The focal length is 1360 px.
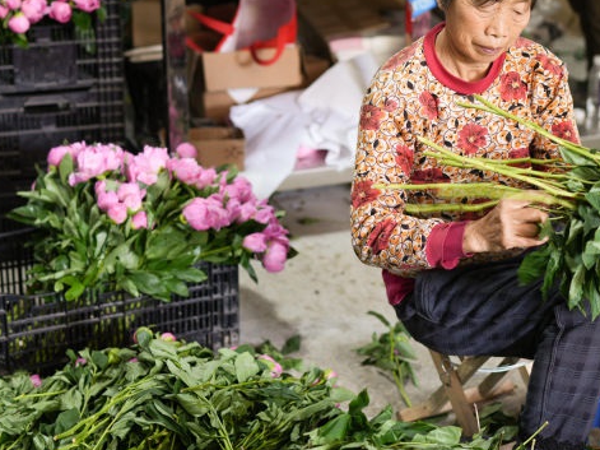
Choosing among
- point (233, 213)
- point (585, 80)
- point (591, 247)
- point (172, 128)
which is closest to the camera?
point (591, 247)

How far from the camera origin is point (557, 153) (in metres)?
2.77

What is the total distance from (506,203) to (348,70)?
2.24 m

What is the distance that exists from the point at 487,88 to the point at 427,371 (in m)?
1.07

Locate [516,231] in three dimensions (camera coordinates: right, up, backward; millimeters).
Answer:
(402, -13, -2500)

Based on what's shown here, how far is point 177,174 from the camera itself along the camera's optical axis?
3454 millimetres

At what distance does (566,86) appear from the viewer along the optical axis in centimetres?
286

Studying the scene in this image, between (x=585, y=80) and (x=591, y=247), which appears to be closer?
(x=591, y=247)

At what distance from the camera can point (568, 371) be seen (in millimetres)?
2666

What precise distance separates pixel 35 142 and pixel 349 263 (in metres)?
1.07

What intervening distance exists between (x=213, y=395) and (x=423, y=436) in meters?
0.64

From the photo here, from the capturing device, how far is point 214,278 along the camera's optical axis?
135 inches

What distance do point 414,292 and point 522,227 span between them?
36cm

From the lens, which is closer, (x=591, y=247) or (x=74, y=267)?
(x=591, y=247)

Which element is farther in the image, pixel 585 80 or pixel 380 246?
pixel 585 80

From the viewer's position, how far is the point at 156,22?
532cm

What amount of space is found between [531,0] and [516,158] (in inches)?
12.8

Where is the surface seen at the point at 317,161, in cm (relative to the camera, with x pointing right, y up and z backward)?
(6, 21, -452)

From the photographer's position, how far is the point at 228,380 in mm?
2940

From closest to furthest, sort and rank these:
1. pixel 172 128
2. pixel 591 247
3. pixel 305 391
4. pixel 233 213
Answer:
pixel 591 247, pixel 305 391, pixel 233 213, pixel 172 128

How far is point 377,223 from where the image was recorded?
264 cm

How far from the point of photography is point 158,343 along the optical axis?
3.03m

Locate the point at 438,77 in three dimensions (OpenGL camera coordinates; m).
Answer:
(0.28, 0.30, -2.76)
